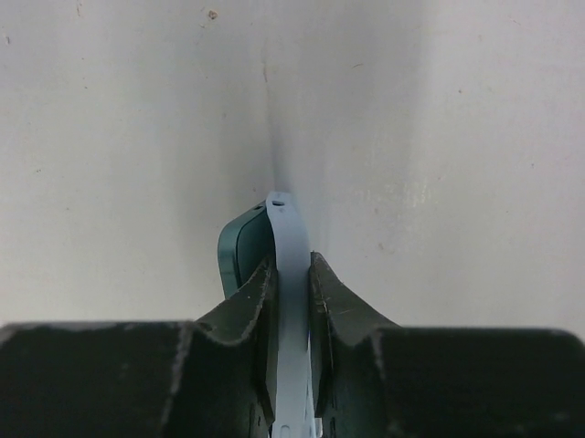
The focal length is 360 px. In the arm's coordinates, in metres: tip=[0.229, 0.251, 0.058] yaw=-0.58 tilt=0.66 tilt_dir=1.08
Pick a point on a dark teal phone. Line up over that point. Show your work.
Dark teal phone: at (236, 251)
Going straight down, the gripper lands at: (293, 261)
Gap right in the picture ≈ -0.022 m
Gap up in the picture ≈ 0.007 m
Picture right, in the arm's axes = (cos(yaw), sin(yaw)) = (cos(-0.58), sin(-0.58)) = (0.836, -0.548)
Picture up, in the arm's axes = (-sin(yaw), cos(yaw)) = (0.548, 0.836)
Move = gap right × picture right + gap up × picture up = -0.022 × (0.836, -0.548) + 0.007 × (0.548, 0.836) = (-0.015, 0.018) m
New position = tip + move = (0.229, 0.251) + (-0.015, 0.018) = (0.214, 0.269) m
Distance to move = √((-0.015)² + 0.018²) = 0.023 m
Already lined up (within 0.02 m)? 0.023 ≥ 0.02, so no
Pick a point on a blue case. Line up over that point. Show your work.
Blue case: at (292, 246)
Going straight down, the gripper lands at: (293, 261)
Gap right in the picture ≈ 0.000 m
Gap up in the picture ≈ 0.009 m
Picture right, in the arm's axes = (cos(yaw), sin(yaw)) = (cos(-0.58), sin(-0.58)) = (0.836, -0.548)
Picture up, in the arm's axes = (-sin(yaw), cos(yaw)) = (0.548, 0.836)
Move = gap right × picture right + gap up × picture up = 0.000 × (0.836, -0.548) + 0.009 × (0.548, 0.836) = (0.005, 0.008) m
New position = tip + move = (0.229, 0.251) + (0.005, 0.008) = (0.234, 0.259) m
Distance to move = √(0.005² + 0.008²) = 0.009 m
Already lined up (within 0.02 m)? 0.009 < 0.02, so yes
